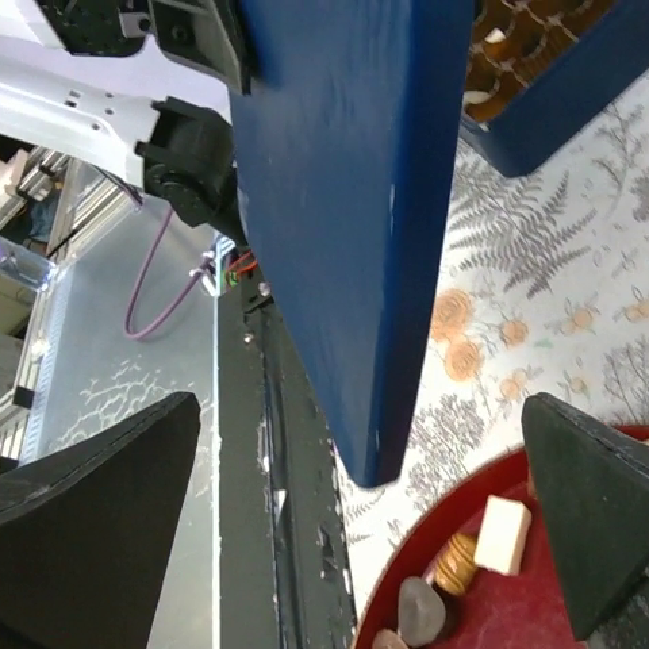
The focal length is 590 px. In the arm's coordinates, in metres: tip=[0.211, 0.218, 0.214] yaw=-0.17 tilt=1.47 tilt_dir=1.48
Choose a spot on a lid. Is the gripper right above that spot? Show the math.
Lid: at (344, 121)
Spot straight below the gripper: (377, 412)
Gap right in the picture ≈ 0.026 m (measured parallel to the ground, though from here the point appears left of the landing spot)
Gap up in the picture ≈ 0.047 m
Picture right, in the arm's axes = (cos(yaw), sin(yaw)) = (cos(-0.17), sin(-0.17)) = (0.986, -0.169)
Picture up, in the arm's axes = (-sin(yaw), cos(yaw)) = (0.169, 0.986)
Move = gap right × picture right + gap up × picture up = 0.026 × (0.986, -0.169) + 0.047 × (0.169, 0.986) = (0.034, 0.042) m
Target = tip + move = (0.211, 0.218) + (0.034, 0.042) = (0.245, 0.260) m
Length of the move = √(0.034² + 0.042²) = 0.054 m
Lined up (within 0.02 m)? 0.054 ≥ 0.02, so no
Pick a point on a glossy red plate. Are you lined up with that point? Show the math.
Glossy red plate: at (511, 614)
Spot straight below the gripper: (377, 412)
Gap right in the picture ≈ -0.056 m (measured parallel to the ground, though from here the point appears right of the landing spot)
Gap up in the picture ≈ -0.028 m
Picture right, in the arm's axes = (cos(yaw), sin(yaw)) = (cos(-0.17), sin(-0.17)) = (0.986, -0.169)
Picture up, in the arm's axes = (-sin(yaw), cos(yaw)) = (0.169, 0.986)
Move = gap right × picture right + gap up × picture up = -0.056 × (0.986, -0.169) + (-0.028) × (0.169, 0.986) = (-0.060, -0.018) m
Target = tip + move = (0.211, 0.218) + (-0.060, -0.018) = (0.151, 0.200) m
Length of the move = √((-0.060)² + (-0.018)²) = 0.063 m
Lined up (within 0.02 m)? 0.063 ≥ 0.02, so no
